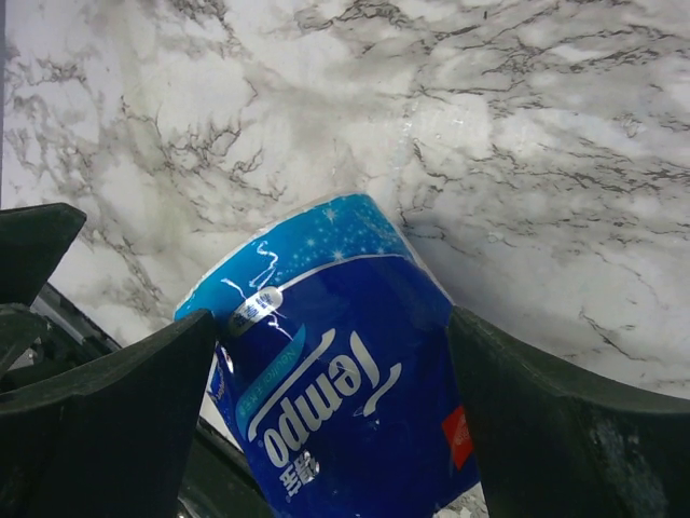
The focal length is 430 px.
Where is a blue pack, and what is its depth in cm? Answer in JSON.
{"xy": [334, 391], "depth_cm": 13.3}
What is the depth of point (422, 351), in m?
0.14
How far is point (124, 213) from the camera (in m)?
0.37
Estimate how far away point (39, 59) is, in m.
0.43
